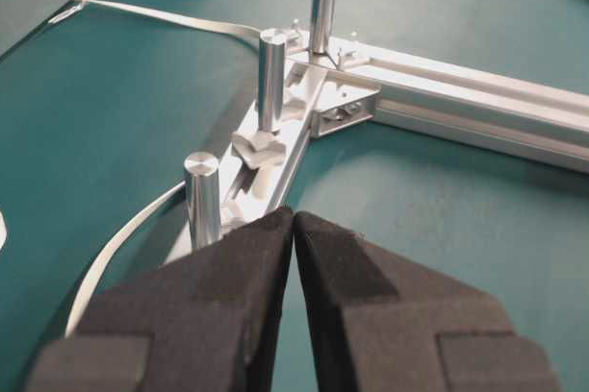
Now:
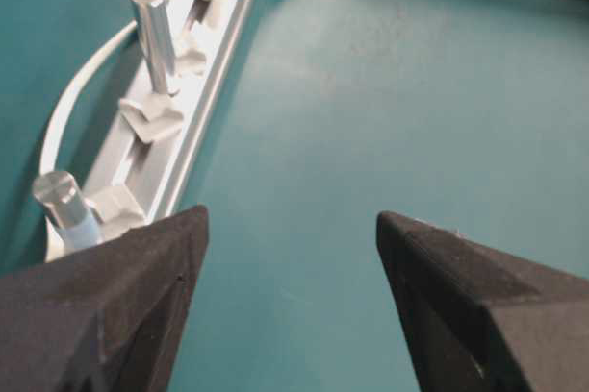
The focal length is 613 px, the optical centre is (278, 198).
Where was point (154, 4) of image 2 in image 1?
[207, 174]
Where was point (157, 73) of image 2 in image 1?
[201, 240]
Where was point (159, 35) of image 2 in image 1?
[208, 203]
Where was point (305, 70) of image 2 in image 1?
hidden
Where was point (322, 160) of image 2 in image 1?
hidden
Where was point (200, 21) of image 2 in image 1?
[246, 189]
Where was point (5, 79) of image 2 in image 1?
[43, 231]
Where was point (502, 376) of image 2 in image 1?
on the gripper
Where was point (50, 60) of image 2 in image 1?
[91, 215]
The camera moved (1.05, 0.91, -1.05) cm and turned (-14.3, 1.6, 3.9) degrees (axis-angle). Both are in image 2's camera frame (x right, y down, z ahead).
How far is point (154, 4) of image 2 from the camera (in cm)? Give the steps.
Same point in image 1: (207, 174)
Lens distortion: small
With the camera's turn undone = (207, 174) rotated by (14.3, -1.6, -3.9) degrees = (179, 21)
Parallax in x = 179 − 154 = 25 px
Pixels from centre = 179 − 278 = -99 px
Depth = (focal length × move right − pixels from centre × move ahead) ÷ parallax = (613 × 1.05 − (-99) × (-1.05)) ÷ 25 = (643.65 − 103.95) ÷ 25 = 539.7 ÷ 25 = 21.6 cm
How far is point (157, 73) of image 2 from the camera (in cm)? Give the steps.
Same point in image 1: (201, 240)
Lens distortion: small
With the camera's turn undone = (201, 240) rotated by (14.3, -1.6, -3.9) degrees = (180, 92)
Parallax in x = 180 − 157 = 23 px
Pixels from centre = 180 − 278 = -98 px
Depth = (focal length × move right − pixels from centre × move ahead) ÷ parallax = (613 × 1.05 − (-98) × (-1.05)) ÷ 23 = (643.65 − 102.9) ÷ 23 = 540.75 ÷ 23 = 23.5 cm
